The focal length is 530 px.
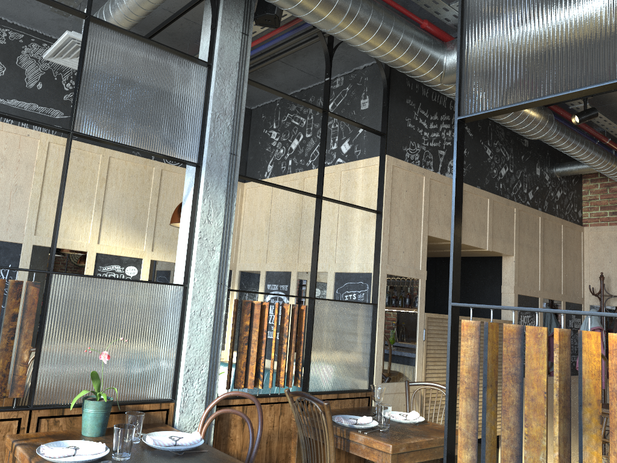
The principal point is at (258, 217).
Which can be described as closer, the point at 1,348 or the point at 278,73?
the point at 1,348

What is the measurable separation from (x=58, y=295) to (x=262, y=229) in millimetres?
2724

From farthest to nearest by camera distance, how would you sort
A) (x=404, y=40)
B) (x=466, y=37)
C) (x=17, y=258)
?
1. (x=17, y=258)
2. (x=404, y=40)
3. (x=466, y=37)

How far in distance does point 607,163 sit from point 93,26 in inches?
193

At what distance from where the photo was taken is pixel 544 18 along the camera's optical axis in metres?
1.74

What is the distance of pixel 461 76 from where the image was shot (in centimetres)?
195

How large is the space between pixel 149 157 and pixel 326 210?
1.64 m

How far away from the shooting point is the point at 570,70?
1.65 metres

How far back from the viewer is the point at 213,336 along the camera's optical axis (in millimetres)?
2875

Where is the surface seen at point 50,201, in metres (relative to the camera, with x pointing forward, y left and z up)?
(4.15, 1.63, 0.13)

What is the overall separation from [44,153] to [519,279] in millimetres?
4395

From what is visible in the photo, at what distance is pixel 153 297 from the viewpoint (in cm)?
275

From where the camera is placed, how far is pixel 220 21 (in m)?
3.05

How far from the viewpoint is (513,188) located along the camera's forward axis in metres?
5.14

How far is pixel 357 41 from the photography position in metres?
3.06

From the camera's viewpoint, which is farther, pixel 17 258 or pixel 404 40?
pixel 17 258

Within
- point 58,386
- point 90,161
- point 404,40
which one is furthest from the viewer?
point 90,161

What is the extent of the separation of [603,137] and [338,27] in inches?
141

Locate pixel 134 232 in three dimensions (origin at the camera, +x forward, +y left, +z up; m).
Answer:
(4.57, 1.06, -0.13)

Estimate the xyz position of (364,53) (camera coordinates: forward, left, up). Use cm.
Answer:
(409, -82, 127)

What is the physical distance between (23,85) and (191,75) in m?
1.84

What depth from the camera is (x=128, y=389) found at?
2.63m

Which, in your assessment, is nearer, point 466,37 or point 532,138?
point 466,37
